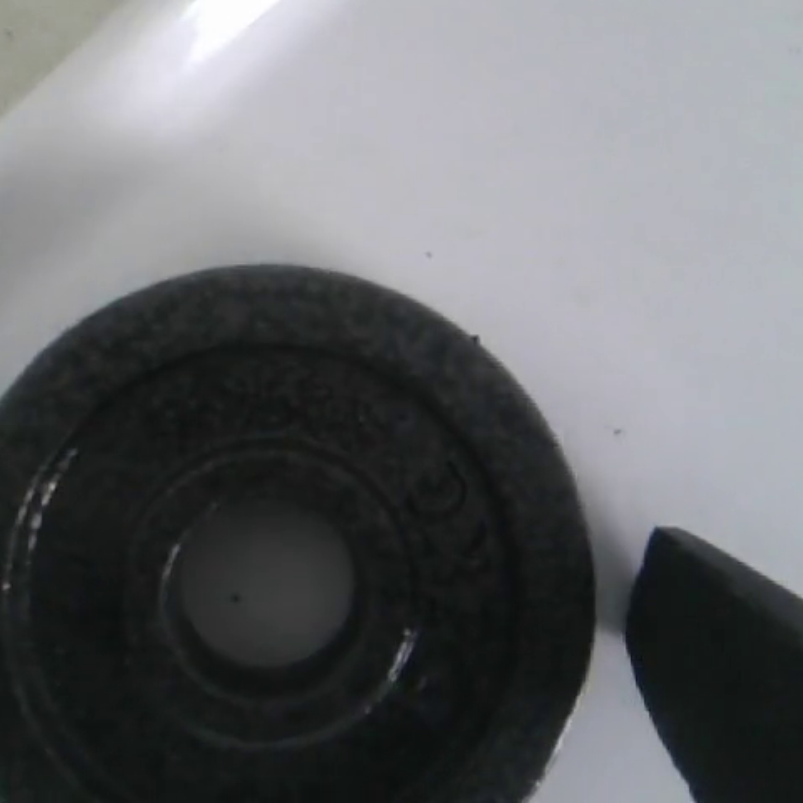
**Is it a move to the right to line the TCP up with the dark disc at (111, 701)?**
No.

